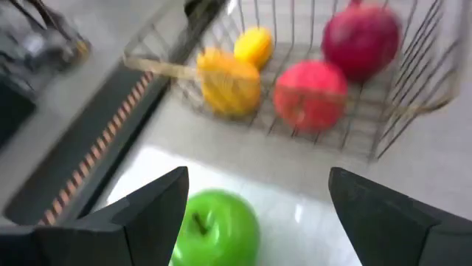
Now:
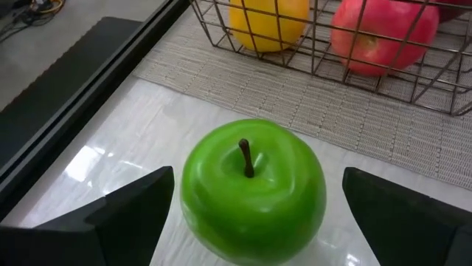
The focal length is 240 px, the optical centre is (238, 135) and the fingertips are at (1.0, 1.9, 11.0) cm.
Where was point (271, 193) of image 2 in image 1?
[217, 245]
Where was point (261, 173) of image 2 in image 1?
[211, 231]
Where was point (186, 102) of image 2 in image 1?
[178, 159]
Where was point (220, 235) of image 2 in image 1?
out of view
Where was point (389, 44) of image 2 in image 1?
[310, 112]
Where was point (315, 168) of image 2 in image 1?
[249, 223]
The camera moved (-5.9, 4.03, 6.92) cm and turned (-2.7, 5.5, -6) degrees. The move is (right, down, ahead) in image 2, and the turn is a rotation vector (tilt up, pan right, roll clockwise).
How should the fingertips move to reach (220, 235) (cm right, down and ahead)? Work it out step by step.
In image 1: out of view, so can't triangulate
Depth by eye ≈ 10.2 cm
Right of the camera = (x - centre x) * depth / focal length = (220 - 238) * 10.2 / 240 = -0.8 cm
Down from the camera = (y - centre y) * depth / focal length = (235 - 135) * 10.2 / 240 = 4.2 cm
From the fingertips = (right, down, depth) - fingertips = (-0.8, 4.2, 10.2) - (1.0, 1.9, 11.0) = (-1.8, 2.3, -0.8) cm
Is that point where the fingertips would close? no
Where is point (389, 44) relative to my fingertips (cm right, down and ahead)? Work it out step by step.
In image 1: (310, 112)
Lens distortion: small
Corrected for the turn = (310, 112) rotated by (2.7, -5.5, 6) degrees = (288, 108)
Disparity in x = 288 - 389 = -101 px
Pixels from centre = 288 - 238 = 50 px
Depth = (focal length * move right - pixels from centre * move ahead) / disparity = (240 * (-5.9) - 50 * 6.92) / (-101) = (-1416 - 346) / (-101) = -1762 / (-101) = 17.4 cm
Right of the camera ≈ 11.1 cm
Down from the camera ≈ -6.7 cm
From the fingertips = (right, down, depth) - fingertips = (11.1, -6.7, 17.4) - (1.0, 1.9, 11.0) = (10.1, -8.6, 6.4) cm
Is that point where the fingertips would close? no
